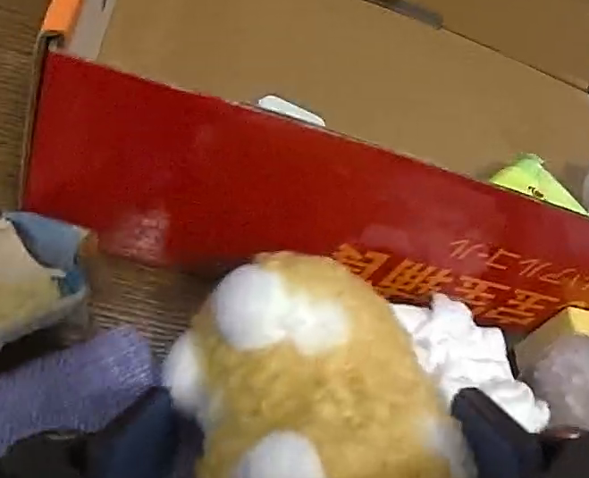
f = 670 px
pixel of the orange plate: no orange plate in this image
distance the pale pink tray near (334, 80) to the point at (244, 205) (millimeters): can't see any pale pink tray
